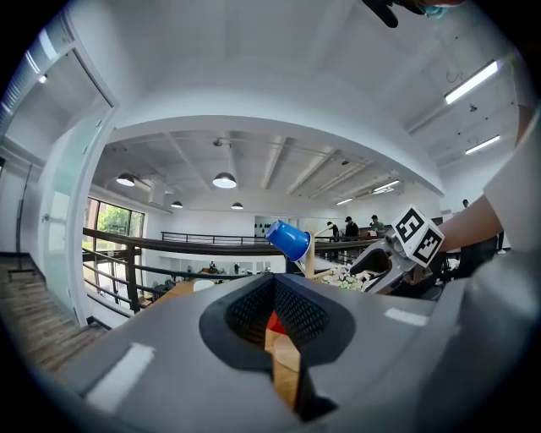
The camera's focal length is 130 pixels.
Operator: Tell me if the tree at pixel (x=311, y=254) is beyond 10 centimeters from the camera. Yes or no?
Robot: Yes
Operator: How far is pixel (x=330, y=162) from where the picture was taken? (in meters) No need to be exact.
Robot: 4.09 meters
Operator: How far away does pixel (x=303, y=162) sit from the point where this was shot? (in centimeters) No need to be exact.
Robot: 447 centimeters
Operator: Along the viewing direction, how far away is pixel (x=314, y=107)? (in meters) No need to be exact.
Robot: 1.23 meters
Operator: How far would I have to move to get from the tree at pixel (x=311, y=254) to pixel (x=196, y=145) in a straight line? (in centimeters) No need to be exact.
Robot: 415 centimeters
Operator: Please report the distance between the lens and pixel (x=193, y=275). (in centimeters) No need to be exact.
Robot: 82 centimeters
